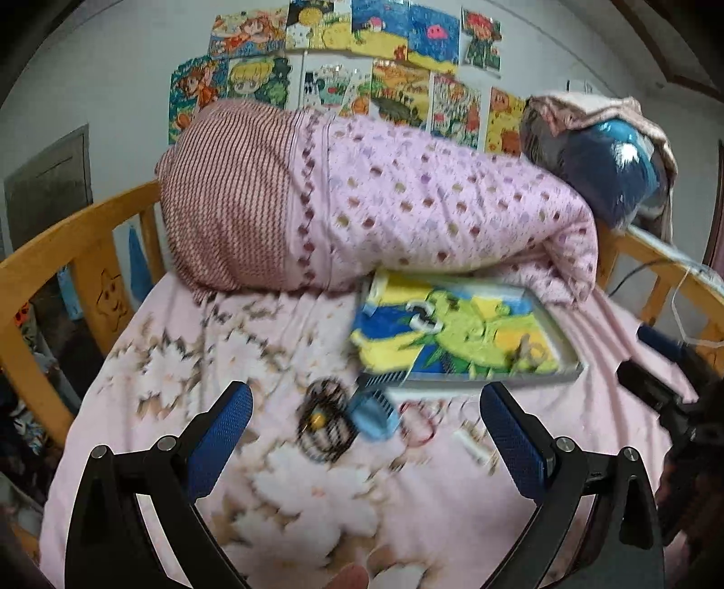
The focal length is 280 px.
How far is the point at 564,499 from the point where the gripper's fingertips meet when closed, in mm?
102

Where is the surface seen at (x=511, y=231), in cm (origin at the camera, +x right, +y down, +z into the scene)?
(26.5, -13.2, 43.6)

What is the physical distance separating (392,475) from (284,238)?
13.85 inches

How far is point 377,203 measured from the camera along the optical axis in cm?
43.0

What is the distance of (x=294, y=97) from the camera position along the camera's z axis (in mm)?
819

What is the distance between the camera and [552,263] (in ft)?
1.79

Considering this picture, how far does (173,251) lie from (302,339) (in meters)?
0.29

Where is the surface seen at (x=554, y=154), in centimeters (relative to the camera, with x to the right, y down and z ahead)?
(55.3, -43.8, 57.5)

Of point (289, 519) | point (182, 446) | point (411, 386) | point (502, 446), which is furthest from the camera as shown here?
point (411, 386)

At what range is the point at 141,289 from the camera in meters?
1.00

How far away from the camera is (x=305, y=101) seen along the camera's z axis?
2.754 ft

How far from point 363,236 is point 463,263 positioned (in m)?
0.19

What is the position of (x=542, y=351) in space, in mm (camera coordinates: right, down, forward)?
(307, 78, 402)

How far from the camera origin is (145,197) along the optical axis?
40.8 cm

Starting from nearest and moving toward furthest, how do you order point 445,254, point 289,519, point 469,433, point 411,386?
point 289,519
point 469,433
point 411,386
point 445,254

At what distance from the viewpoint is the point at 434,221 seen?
1.404ft

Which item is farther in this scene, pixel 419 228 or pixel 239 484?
pixel 419 228

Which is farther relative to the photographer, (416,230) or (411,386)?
(416,230)

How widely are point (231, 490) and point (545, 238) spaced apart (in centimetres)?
64.5

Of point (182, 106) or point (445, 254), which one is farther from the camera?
point (182, 106)

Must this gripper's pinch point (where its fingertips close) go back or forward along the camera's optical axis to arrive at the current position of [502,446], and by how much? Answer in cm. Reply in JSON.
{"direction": "back", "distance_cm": 4.8}

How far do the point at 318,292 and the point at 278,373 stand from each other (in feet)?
0.63

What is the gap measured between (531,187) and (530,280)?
0.21 m

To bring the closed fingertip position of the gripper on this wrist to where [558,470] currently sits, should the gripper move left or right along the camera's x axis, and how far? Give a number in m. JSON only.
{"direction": "right", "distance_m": 0.055}

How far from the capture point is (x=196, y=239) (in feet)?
1.28

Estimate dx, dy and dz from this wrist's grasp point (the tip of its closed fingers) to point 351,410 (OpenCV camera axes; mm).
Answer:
(-12, 78, 156)

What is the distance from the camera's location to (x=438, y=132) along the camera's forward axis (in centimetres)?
102.1
